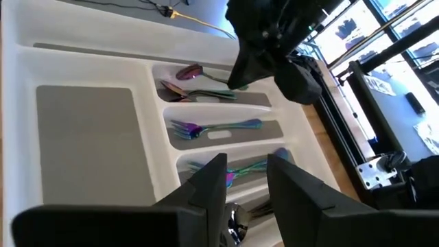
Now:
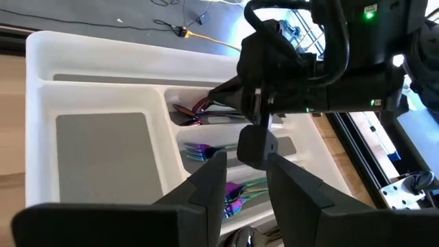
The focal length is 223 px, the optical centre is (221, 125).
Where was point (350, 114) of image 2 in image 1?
[333, 96]
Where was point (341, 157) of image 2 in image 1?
[322, 136]
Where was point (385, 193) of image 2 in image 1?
[360, 170]
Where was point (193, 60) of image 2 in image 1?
[180, 36]
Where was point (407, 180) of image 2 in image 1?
[381, 159]
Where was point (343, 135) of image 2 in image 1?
[326, 116]
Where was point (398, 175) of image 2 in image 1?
[374, 154]
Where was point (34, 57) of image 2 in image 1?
[11, 20]
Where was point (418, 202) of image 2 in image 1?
[390, 179]
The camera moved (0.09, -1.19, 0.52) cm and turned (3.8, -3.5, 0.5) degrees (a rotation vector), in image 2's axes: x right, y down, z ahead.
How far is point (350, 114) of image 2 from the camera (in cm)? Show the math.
In image 1: (333, 96)
Lens distortion: small
Without the rotation = (333, 96) rotated by (-3.8, 3.5, -0.5) degrees = (350, 109)
Parallax in y = 109 − 114 = -5 px, too small to triangulate
Estimated depth ≈ 56.3 cm
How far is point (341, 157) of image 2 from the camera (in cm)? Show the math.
In image 1: (322, 136)
Lens distortion: small
Without the rotation = (322, 136) rotated by (-3.8, 3.5, -0.5) degrees = (340, 150)
Parallax in y = 150 − 157 = -7 px, too small to triangulate
Estimated depth ≈ 48.0 cm
